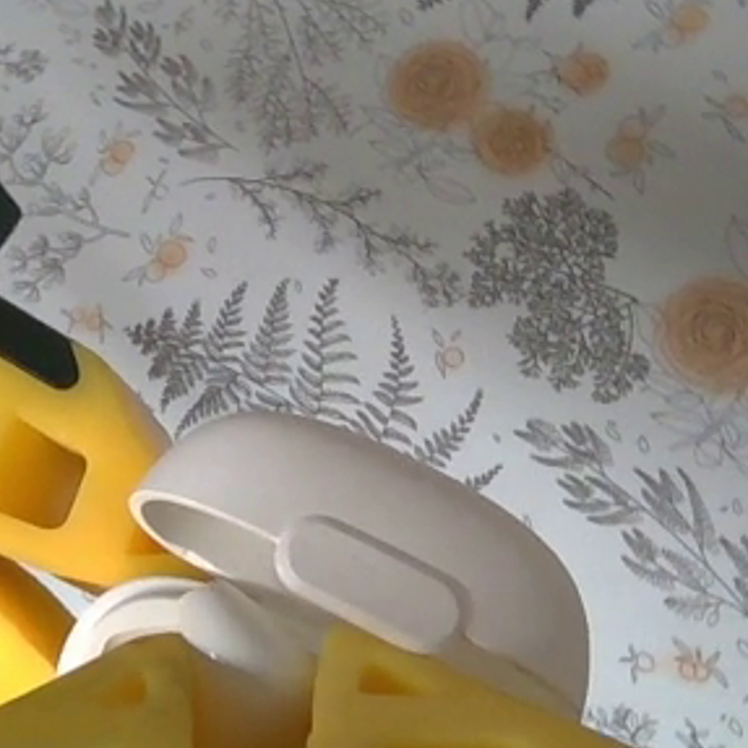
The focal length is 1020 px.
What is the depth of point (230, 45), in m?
0.457
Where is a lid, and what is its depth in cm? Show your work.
Position in the image: (319, 519)
Endpoints: (162, 455), (588, 644)
Span in the image = √((588 - 162)² + (644 - 455)²) = 466 px
True span ≈ 4.3 cm
Distance from the camera = focal length · true span / span in the image = 1020 · 4.3 / 466 = 9.4 cm
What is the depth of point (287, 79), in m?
0.442
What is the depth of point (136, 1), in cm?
48.2
